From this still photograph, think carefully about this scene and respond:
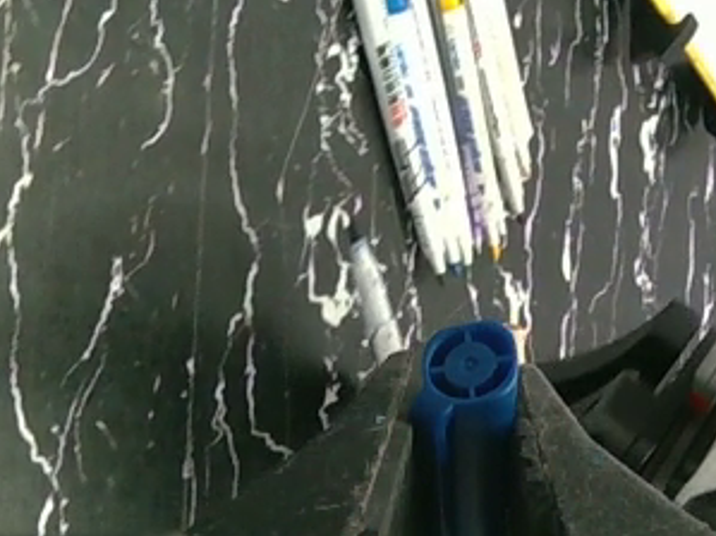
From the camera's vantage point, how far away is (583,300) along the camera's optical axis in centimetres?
48.4

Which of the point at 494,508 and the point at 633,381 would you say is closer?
the point at 494,508

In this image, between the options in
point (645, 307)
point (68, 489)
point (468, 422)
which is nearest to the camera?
point (468, 422)

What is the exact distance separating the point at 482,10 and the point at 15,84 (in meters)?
0.203

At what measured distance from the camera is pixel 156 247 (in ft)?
0.864

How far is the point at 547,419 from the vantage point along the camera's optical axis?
0.110 metres

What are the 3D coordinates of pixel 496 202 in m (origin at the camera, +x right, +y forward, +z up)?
(0.058, 0.389, 0.027)

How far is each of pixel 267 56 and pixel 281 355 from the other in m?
0.093

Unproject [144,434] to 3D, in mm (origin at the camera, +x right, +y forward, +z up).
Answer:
(-57, 262, -45)

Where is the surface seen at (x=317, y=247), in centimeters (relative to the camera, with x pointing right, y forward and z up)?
(-1.3, 31.6, 0.7)

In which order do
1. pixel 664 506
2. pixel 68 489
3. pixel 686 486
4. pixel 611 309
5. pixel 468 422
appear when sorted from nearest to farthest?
pixel 664 506
pixel 468 422
pixel 686 486
pixel 68 489
pixel 611 309

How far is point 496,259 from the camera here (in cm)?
41.0

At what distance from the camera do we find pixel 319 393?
1.045 feet

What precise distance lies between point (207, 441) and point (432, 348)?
0.578 feet

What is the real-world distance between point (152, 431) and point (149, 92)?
92 mm

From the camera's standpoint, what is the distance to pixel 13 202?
22.9cm

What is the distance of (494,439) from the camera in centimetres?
11.1

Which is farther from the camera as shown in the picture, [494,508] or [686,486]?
[686,486]

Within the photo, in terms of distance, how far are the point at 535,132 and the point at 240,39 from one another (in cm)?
19.1

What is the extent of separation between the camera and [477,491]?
11.5 centimetres

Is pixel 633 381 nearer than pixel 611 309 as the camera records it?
Yes

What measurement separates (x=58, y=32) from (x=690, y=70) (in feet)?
1.577

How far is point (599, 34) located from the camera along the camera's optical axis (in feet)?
1.607
